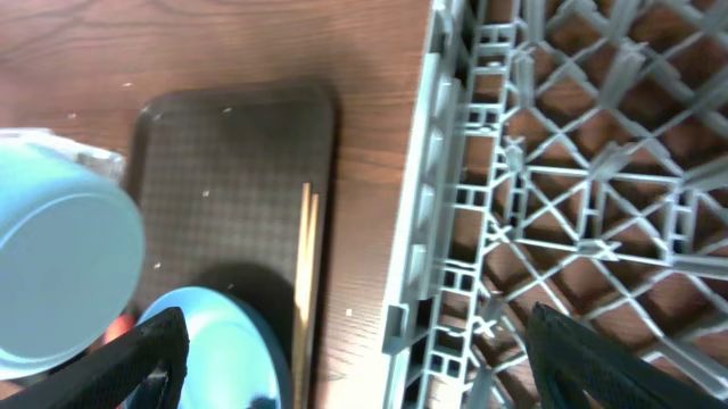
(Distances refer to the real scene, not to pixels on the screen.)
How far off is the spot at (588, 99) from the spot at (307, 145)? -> The distance is about 9.8 in.
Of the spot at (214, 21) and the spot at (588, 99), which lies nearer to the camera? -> Looks like the spot at (588, 99).
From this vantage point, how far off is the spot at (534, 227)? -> The depth is 11.0 in.
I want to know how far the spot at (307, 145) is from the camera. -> Close to 14.9 in.
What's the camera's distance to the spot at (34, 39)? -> The spot at (34, 39) sits about 25.2 in away.
